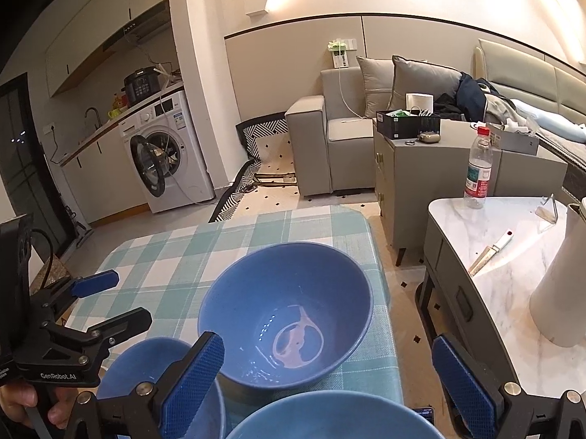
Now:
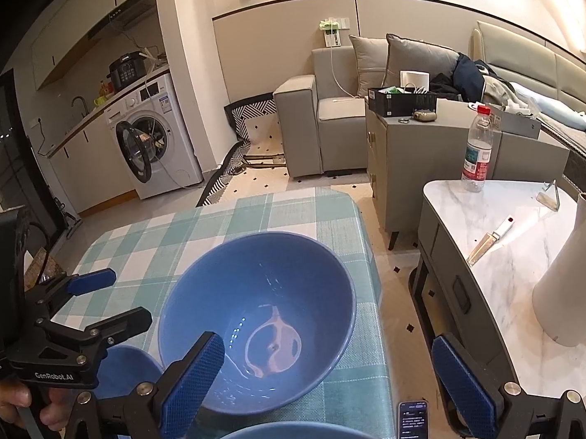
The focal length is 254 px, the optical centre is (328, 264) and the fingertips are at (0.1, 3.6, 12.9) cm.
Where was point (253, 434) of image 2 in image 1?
[281, 408]
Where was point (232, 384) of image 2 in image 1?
[262, 372]
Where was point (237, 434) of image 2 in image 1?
[265, 409]
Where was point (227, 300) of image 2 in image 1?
[258, 300]
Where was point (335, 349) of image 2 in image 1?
[353, 339]
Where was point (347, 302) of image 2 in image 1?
[365, 301]
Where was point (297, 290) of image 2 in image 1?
[320, 292]
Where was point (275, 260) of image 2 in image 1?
[300, 267]
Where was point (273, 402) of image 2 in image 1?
[299, 380]
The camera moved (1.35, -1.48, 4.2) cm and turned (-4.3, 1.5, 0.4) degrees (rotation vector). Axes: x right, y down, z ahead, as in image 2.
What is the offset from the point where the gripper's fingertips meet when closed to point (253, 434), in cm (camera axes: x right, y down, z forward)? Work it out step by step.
Same point in image 1: (281, 408)
Lens distortion: too large to triangulate
Estimated depth: about 12.1 cm
Right of the camera: about -4.4 cm
Down from the camera: about 10.1 cm
Offset = (right, down, depth) - fingertips = (-4.4, 10.1, 12.1) - (0.1, 3.6, 12.9) = (-4.5, 6.5, -0.8) cm
If I closed now, would that point be between the fingertips? no
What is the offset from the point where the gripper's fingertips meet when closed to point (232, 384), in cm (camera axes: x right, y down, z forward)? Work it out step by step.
Same point in image 1: (262, 372)
Lens distortion: too large to triangulate
Estimated depth: about 19.4 cm
Right of the camera: about -8.5 cm
Down from the camera: about 10.6 cm
Offset = (right, down, depth) - fingertips = (-8.5, 10.6, 19.4) - (0.1, 3.6, 12.9) = (-8.6, 7.0, 6.5) cm
If I closed now, would that point be between the fingertips? no
